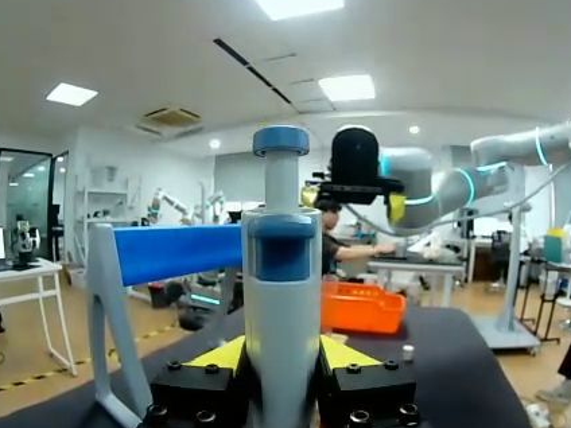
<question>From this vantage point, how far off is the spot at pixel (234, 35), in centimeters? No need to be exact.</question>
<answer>Maybe 217 cm.</answer>
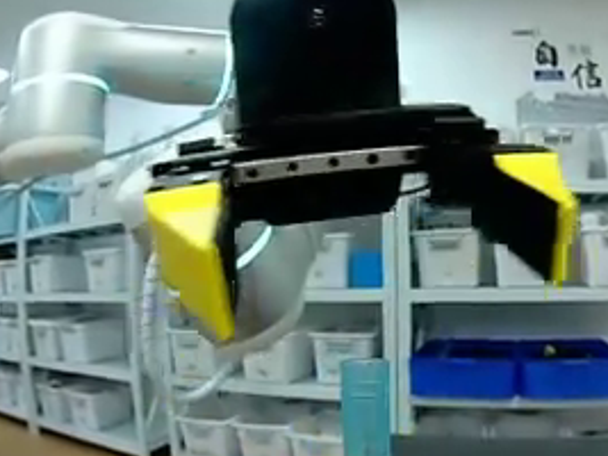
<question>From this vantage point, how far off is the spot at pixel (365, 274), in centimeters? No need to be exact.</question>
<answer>Maybe 198 cm.</answer>
